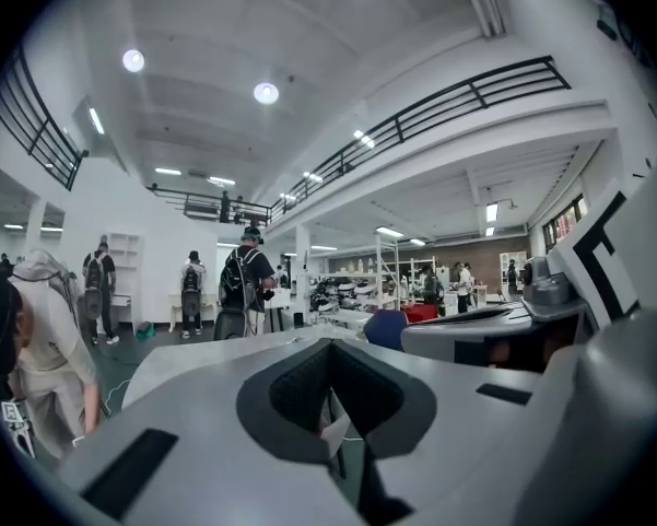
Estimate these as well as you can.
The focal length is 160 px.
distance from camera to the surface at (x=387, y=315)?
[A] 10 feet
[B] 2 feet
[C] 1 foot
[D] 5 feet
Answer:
[D] 5 feet
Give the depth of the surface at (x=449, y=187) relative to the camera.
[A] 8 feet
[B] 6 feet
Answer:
[A] 8 feet
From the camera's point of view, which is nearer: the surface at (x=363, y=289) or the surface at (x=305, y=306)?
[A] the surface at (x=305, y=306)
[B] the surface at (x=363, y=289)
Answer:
[B] the surface at (x=363, y=289)
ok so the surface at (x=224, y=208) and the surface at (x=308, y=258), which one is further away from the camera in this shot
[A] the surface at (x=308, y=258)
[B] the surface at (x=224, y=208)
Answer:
[B] the surface at (x=224, y=208)
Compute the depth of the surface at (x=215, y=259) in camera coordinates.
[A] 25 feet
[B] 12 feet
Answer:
[B] 12 feet
